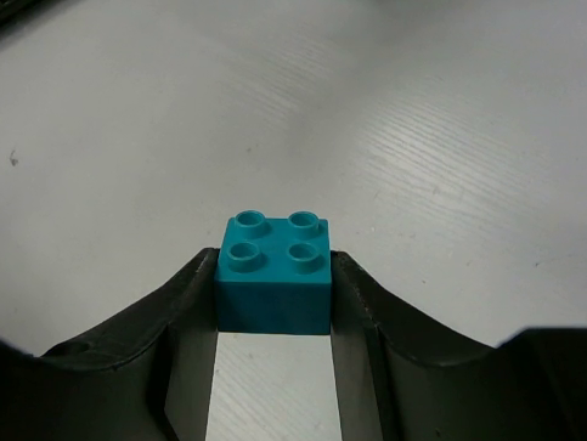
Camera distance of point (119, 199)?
about 0.388 m

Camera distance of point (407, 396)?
about 0.059 m

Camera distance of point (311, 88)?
about 0.351 m

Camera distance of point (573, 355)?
about 0.034 m

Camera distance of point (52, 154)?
about 0.427 m

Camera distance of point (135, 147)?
about 0.395 m

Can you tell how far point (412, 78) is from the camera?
about 0.326 m

